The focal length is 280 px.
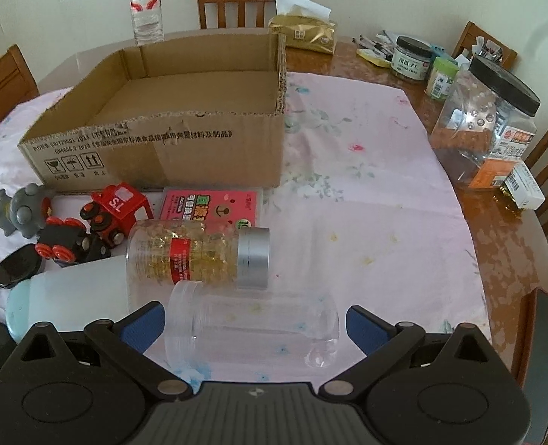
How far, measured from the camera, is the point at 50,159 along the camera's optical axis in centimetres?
19.4

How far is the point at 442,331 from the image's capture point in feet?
0.582

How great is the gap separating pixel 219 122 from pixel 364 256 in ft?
0.484

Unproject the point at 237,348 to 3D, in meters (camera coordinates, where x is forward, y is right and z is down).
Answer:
(0.168, -0.023, 0.082)

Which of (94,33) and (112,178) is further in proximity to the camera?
(94,33)

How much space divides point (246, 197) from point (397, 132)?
0.223 meters

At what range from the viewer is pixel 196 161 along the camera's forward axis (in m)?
0.211

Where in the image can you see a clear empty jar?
[254,327]

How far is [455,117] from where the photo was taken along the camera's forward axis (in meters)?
0.263

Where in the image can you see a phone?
[544, 359]

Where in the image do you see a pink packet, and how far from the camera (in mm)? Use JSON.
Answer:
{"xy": [212, 207], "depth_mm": 222}

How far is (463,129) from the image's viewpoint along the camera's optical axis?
25.5 cm

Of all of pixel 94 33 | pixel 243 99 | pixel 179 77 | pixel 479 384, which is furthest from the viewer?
pixel 94 33

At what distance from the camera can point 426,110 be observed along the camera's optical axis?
377 mm

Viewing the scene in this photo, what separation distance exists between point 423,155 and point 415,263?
15.5 centimetres

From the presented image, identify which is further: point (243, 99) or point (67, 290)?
point (243, 99)

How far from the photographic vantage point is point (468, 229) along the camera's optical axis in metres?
0.238

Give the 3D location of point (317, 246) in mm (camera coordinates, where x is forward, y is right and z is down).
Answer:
(216, 34, 19)

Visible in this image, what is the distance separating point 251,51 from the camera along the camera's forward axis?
349 millimetres

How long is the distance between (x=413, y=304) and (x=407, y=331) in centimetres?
12.9

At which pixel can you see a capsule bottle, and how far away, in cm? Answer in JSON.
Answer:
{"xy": [198, 255], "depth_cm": 16.1}
